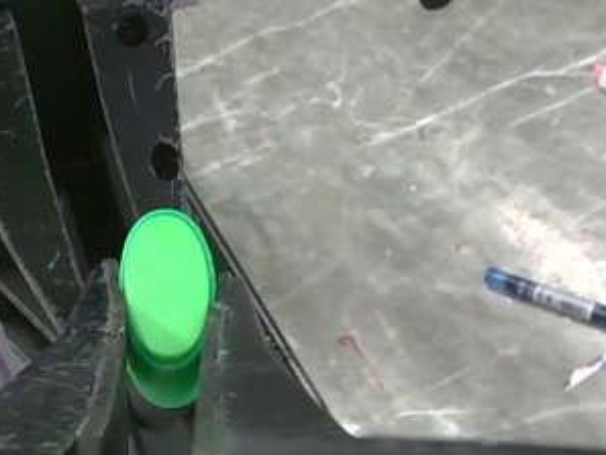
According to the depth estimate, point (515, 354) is 43 centimeters from the camera.
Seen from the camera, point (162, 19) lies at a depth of 19 centimeters.
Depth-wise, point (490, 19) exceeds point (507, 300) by 9 centimeters.
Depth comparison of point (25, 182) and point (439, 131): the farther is point (439, 131).
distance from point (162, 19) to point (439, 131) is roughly 35 centimeters
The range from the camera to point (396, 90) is 55 centimeters.
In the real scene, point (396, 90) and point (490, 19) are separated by 8 centimeters, point to point.
